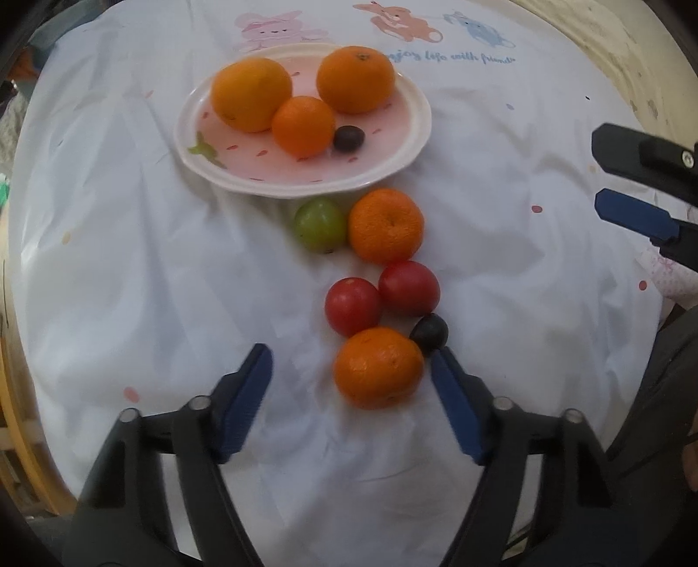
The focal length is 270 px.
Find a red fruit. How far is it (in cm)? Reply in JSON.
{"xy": [352, 302], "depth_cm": 13.0}
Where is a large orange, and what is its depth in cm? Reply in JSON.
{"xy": [379, 367], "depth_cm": 11.0}
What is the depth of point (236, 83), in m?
0.127
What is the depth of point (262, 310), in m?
0.138
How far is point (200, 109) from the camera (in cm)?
15.9
